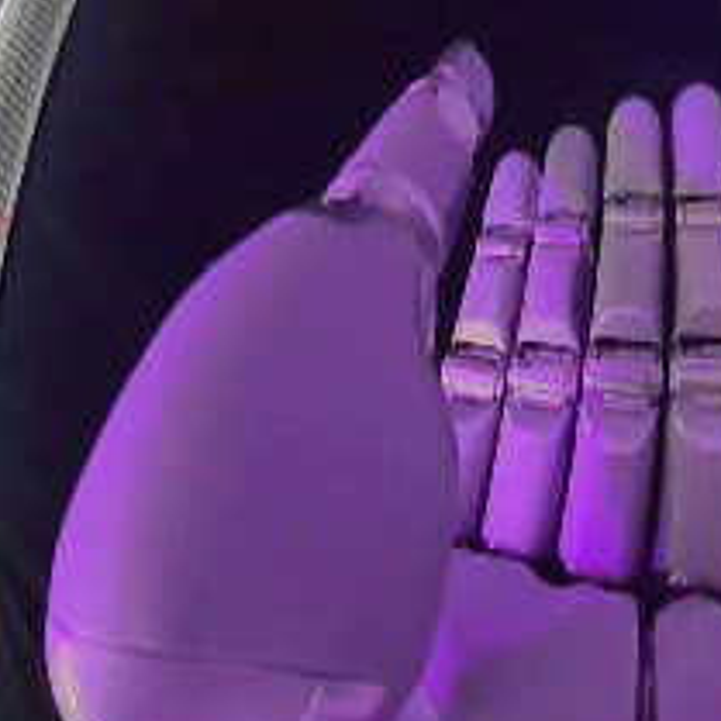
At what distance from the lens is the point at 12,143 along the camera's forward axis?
1.300m

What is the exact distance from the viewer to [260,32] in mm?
890

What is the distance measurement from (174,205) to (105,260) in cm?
24.4

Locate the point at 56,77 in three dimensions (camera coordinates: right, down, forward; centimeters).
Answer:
(-106.6, -73.6, 129.4)

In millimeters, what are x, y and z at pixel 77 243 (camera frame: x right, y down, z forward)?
(-742, -222, 1081)

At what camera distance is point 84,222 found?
1077 mm

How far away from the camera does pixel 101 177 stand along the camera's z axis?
106.9 centimetres

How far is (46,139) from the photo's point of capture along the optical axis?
4.048 feet

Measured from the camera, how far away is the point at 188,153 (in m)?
0.933

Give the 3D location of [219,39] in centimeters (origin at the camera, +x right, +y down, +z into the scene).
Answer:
(-33.6, -58.2, 94.5)

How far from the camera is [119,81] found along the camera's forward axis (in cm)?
110.2

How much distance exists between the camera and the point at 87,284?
1.037 meters

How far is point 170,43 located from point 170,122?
0.215m

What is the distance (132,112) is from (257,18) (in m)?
0.399

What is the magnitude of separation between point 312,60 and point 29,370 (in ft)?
3.266

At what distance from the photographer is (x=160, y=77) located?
101.7 cm
